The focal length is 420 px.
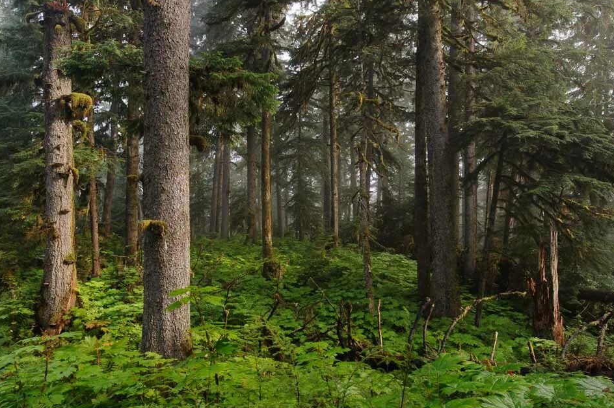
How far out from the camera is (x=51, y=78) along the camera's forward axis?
365 inches

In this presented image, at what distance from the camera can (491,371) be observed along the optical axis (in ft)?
10.3

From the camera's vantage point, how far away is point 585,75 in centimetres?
1673

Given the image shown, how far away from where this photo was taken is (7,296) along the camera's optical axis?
9291mm

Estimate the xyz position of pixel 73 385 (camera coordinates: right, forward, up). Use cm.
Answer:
(-201, 326, -156)

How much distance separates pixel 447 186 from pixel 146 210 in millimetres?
7162

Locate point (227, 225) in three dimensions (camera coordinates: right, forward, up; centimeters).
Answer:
(-433, 2221, -133)

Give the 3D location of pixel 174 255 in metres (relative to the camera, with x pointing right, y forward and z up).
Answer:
(-1.60, 4.90, -0.65)

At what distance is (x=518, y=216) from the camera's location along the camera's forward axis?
9.72 m

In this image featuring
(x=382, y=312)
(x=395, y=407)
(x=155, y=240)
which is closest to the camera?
(x=395, y=407)

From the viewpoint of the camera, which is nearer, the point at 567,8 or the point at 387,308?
the point at 387,308

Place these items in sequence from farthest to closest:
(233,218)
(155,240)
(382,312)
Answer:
(233,218) → (382,312) → (155,240)

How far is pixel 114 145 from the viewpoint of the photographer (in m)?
13.9

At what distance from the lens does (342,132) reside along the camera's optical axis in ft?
56.0

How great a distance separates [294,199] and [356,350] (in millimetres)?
16918

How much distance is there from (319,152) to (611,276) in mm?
14838

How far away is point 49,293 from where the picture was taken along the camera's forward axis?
7.93 m

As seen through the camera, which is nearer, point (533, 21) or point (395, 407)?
point (395, 407)

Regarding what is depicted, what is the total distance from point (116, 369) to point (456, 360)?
10.1 ft

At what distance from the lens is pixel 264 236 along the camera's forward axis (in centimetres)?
1221

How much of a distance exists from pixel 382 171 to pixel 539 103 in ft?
11.7

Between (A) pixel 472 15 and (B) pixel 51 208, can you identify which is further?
(A) pixel 472 15

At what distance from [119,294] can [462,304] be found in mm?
7905
